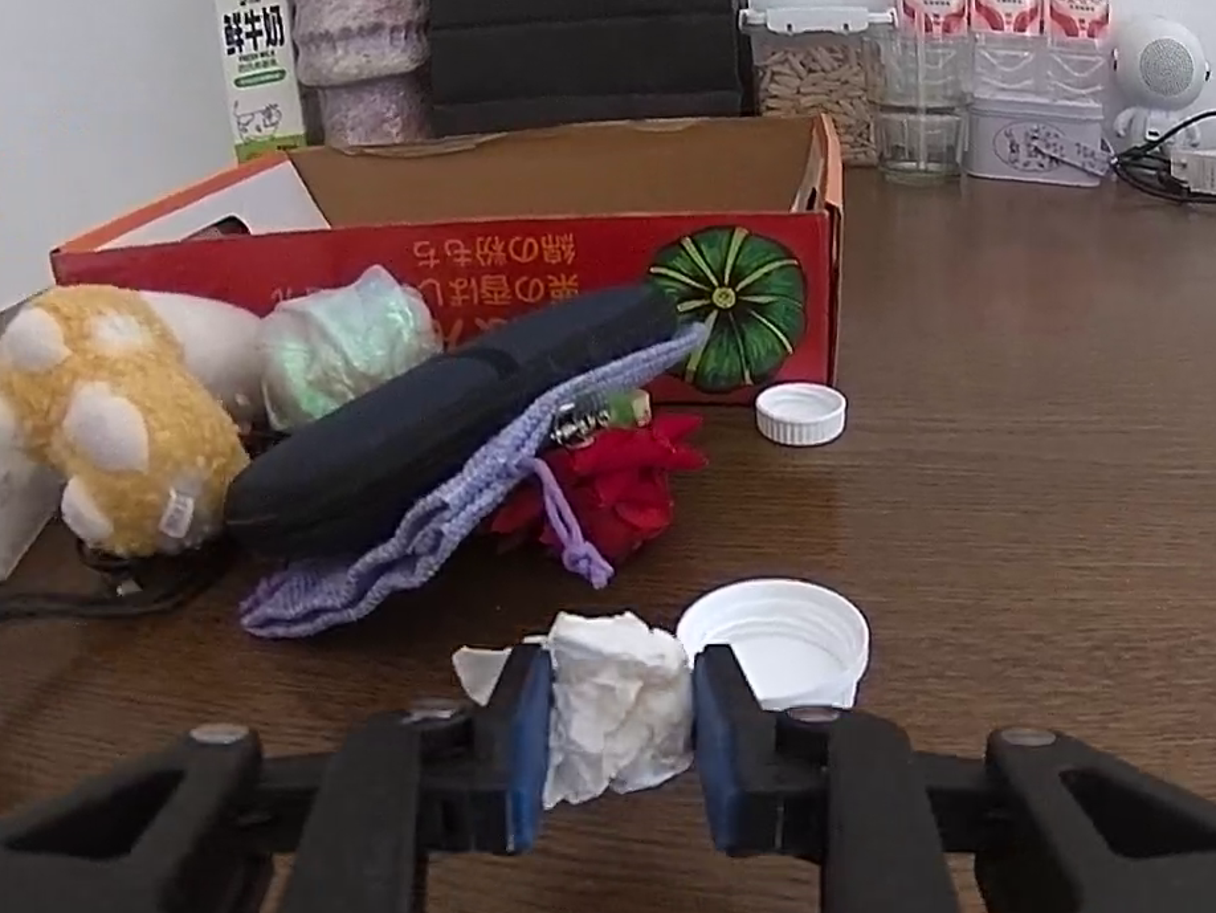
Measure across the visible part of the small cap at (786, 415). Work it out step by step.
Real size ≈ 3.0 cm
Opposite edges: (754, 415), (845, 415)
Apparent size = 845 − 754 = 91 px
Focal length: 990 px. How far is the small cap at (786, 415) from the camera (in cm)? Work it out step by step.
Depth = focal length × real size ÷ apparent size = 990 × 3.0 ÷ 91 = 32.6 cm
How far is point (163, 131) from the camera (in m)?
0.971
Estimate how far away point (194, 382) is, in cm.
28.2
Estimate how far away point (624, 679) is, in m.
0.135
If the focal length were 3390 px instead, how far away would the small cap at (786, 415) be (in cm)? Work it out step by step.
Depth = focal length × real size ÷ apparent size = 3390 × 3.0 ÷ 91 = 111.8 cm
